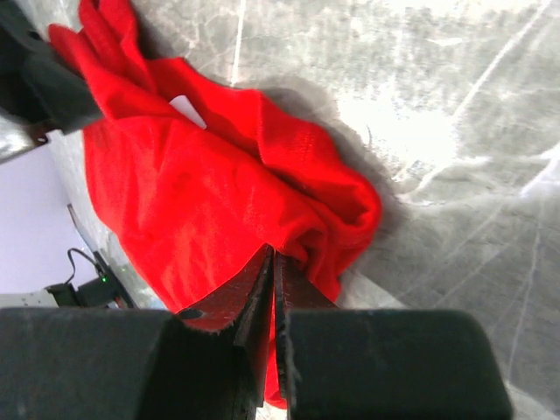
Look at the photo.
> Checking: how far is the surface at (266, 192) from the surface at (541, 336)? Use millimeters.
Around 95 millimeters, point to point.
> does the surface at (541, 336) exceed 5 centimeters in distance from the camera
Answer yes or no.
Yes.
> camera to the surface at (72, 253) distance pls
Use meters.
About 0.959 meters.
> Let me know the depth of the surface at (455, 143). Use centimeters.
It's about 9.3 centimeters away.
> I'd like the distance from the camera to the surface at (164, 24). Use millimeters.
183 millimeters from the camera.
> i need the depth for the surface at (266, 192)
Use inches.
Roughly 5.0 inches from the viewpoint.
